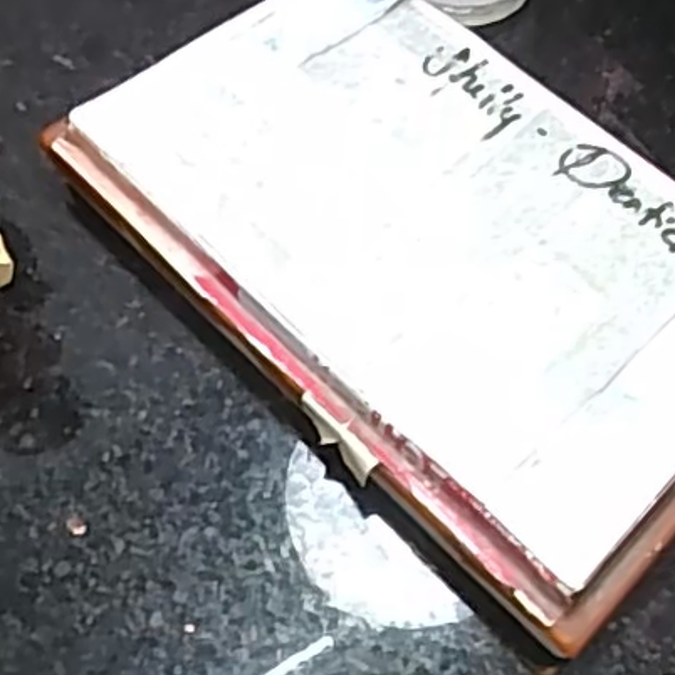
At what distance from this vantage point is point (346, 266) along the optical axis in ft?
0.623

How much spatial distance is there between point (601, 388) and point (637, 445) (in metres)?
0.013

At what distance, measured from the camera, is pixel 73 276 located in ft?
0.705

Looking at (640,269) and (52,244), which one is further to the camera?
(52,244)

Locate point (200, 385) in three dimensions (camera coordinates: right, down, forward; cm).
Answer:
(-2.8, 1.0, 20.1)

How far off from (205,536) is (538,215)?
92mm

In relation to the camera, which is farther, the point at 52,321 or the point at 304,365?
the point at 52,321

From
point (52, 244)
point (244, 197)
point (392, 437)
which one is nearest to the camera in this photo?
point (392, 437)

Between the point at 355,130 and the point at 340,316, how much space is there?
4.6cm

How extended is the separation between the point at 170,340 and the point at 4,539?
0.049m

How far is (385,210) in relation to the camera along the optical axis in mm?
195

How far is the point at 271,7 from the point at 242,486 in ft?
0.368

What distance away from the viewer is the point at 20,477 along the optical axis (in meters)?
0.194

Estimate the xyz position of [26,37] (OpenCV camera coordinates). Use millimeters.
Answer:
(-79, -77, 248)

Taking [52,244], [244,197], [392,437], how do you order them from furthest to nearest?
[52,244], [244,197], [392,437]

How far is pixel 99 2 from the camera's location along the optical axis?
0.254 meters

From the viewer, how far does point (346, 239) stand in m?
0.192

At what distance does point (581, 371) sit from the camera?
0.176 meters

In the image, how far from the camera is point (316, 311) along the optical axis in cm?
18.5

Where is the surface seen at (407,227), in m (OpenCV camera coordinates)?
(0.015, -0.023, 0.193)

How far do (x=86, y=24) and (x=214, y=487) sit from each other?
0.437 feet

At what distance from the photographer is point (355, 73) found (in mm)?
214
